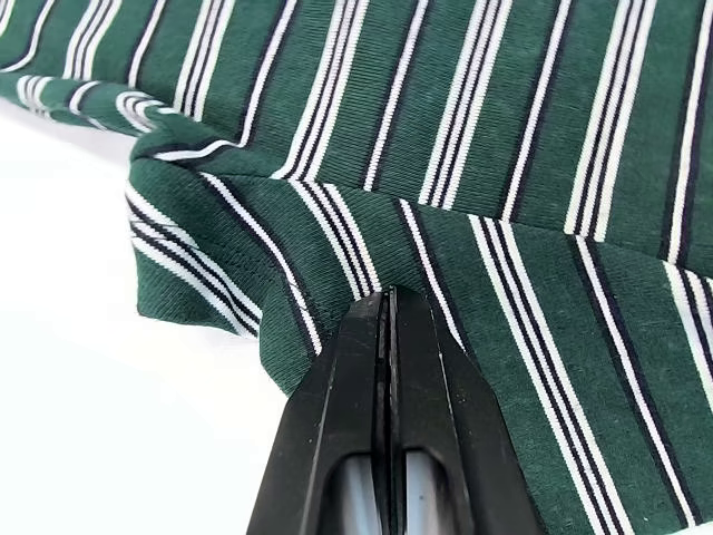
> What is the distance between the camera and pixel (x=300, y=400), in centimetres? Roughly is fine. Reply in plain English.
Pixel (x=300, y=400) lies at roughly 6 centimetres from the camera.
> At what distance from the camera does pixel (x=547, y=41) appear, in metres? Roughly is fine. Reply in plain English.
The range from the camera to pixel (x=547, y=41) is 0.10 metres.
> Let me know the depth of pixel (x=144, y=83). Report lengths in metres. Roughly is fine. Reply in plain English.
In camera coordinates, pixel (x=144, y=83) has a depth of 0.12 metres.
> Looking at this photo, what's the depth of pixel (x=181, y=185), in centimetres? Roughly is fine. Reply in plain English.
Seen from the camera, pixel (x=181, y=185) lies at a depth of 10 centimetres.
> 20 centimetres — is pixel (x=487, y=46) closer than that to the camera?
Yes.
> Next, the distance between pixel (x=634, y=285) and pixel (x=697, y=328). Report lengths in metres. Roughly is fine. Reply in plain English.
As the crow flies, pixel (x=634, y=285) to pixel (x=697, y=328) is 0.02 metres.
